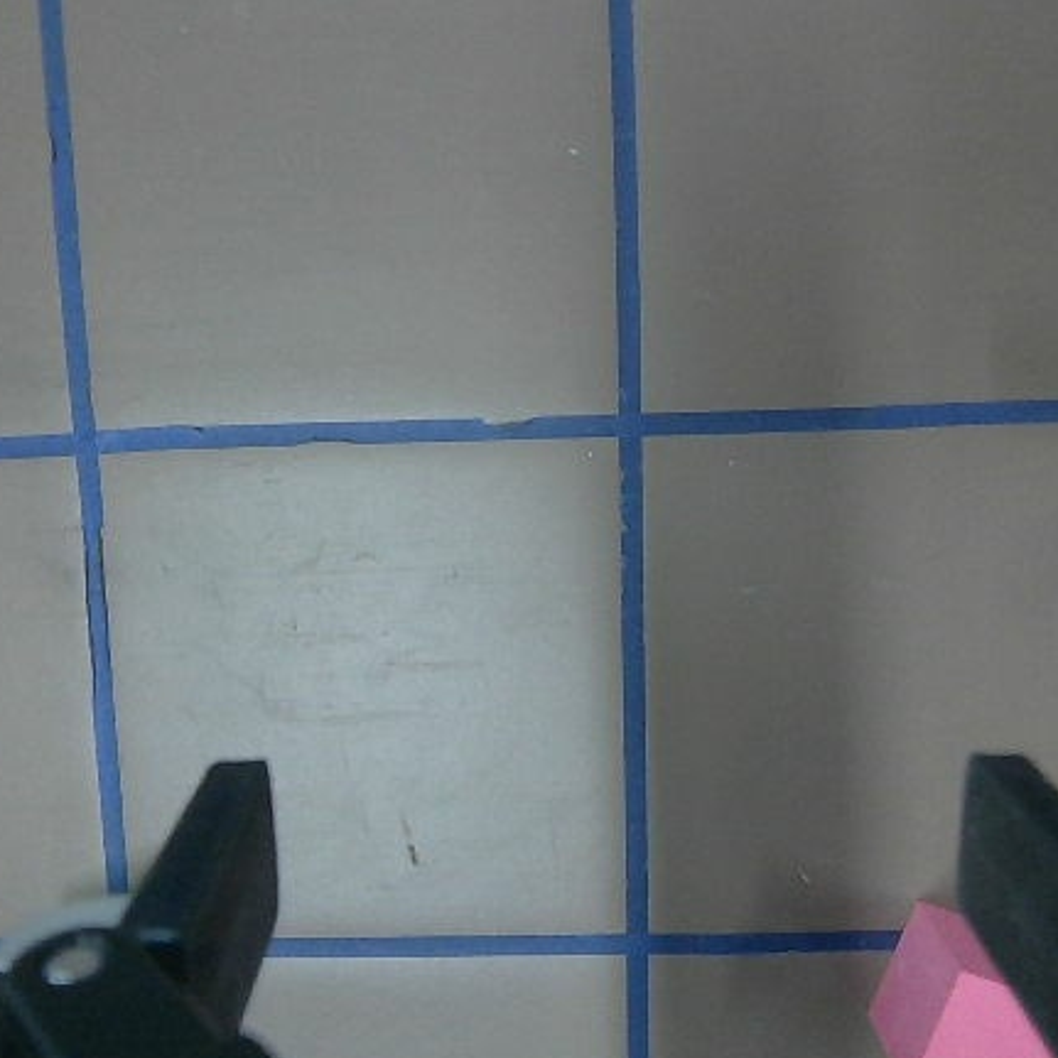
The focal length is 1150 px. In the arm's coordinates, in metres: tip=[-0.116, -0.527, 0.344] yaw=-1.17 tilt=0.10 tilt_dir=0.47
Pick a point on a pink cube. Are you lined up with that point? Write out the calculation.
Pink cube: at (958, 1034)
Spot straight below the gripper: (584, 507)
Gap right in the picture ≈ 0.147 m
Gap up in the picture ≈ -0.209 m
Picture right, in the arm's axes = (cos(yaw), sin(yaw)) = (cos(-1.17), sin(-1.17)) = (0.390, -0.921)
Picture up, in the arm's axes = (-sin(yaw), cos(yaw)) = (0.921, 0.390)
Move = gap right × picture right + gap up × picture up = 0.147 × (0.390, -0.921) + (-0.209) × (0.921, 0.390) = (-0.135, -0.217) m
New position = tip + move = (-0.116, -0.527) + (-0.135, -0.217) = (-0.251, -0.744) m
Distance to move = √((-0.135)² + (-0.217)²) = 0.256 m
Lined up (within 0.02 m)? 0.256 ≥ 0.02, so no
